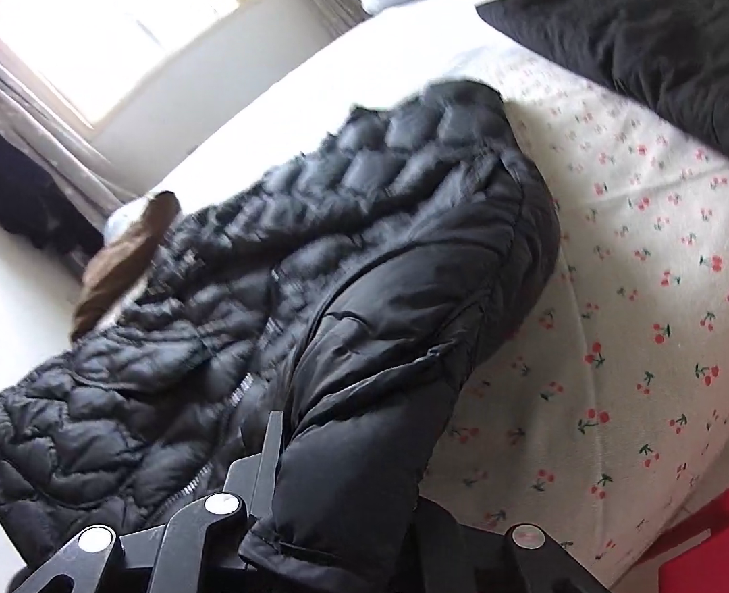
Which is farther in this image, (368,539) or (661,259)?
(661,259)

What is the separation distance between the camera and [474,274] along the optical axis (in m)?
0.121

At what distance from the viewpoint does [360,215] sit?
0.287m

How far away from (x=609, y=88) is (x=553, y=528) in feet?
1.380

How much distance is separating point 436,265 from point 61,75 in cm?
265.9

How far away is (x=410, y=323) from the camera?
0.104 m

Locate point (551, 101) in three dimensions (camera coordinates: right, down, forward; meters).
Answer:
(0.222, -0.224, 0.408)

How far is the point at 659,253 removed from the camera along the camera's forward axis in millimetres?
209

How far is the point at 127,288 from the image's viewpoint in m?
0.772

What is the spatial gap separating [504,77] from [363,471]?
598 mm

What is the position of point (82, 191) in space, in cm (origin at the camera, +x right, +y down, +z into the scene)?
(-139.8, -55.4, 169.0)

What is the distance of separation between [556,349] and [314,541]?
0.617 feet

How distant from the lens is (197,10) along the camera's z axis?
6.225 ft

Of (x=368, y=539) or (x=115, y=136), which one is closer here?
(x=368, y=539)

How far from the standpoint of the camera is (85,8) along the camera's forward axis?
5.162 feet

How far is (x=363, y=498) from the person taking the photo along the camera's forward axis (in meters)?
0.069

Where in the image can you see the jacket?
(345, 280)

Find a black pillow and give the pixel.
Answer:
(669, 57)

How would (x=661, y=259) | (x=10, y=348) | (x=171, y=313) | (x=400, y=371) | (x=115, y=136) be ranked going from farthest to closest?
(x=115, y=136)
(x=10, y=348)
(x=171, y=313)
(x=661, y=259)
(x=400, y=371)
